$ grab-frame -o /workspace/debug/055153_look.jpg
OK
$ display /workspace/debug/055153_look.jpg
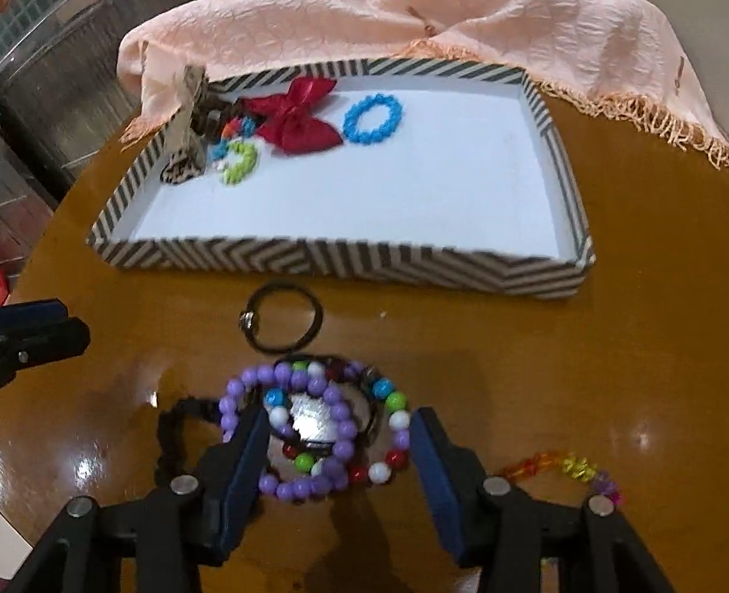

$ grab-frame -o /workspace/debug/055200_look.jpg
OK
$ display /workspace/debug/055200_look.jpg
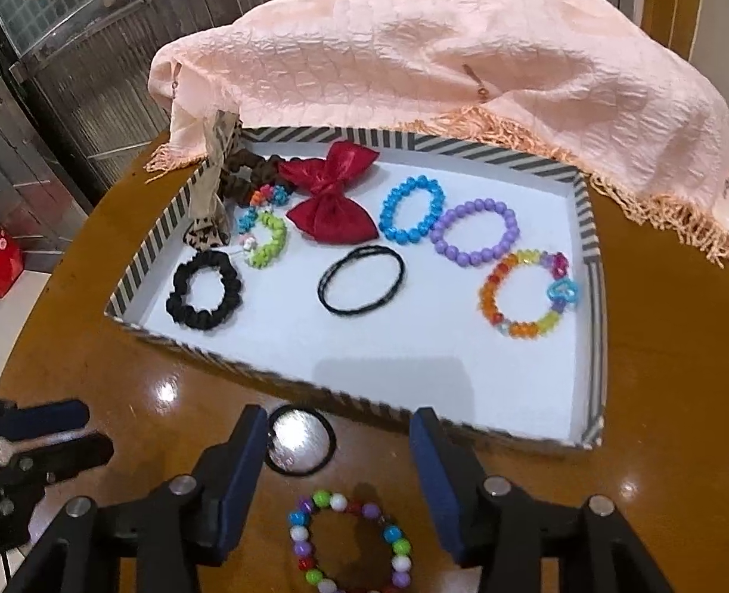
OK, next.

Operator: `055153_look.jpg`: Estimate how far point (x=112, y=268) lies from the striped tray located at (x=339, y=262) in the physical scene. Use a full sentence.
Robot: As the crow flies, the striped tray located at (x=339, y=262) to point (x=112, y=268) is 20.3 centimetres.
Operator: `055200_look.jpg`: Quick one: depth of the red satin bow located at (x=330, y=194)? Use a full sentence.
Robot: The z-distance from the camera to the red satin bow located at (x=330, y=194) is 28.0 centimetres.
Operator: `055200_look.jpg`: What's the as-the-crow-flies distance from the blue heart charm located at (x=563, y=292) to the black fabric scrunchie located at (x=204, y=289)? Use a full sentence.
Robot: A straight line from the blue heart charm located at (x=563, y=292) to the black fabric scrunchie located at (x=204, y=289) would be 26.5 centimetres long.
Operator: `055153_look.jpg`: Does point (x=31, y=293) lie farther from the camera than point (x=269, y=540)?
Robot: yes
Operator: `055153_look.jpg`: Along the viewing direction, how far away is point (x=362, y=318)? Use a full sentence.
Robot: Point (x=362, y=318) is at a depth of 19.5 centimetres.
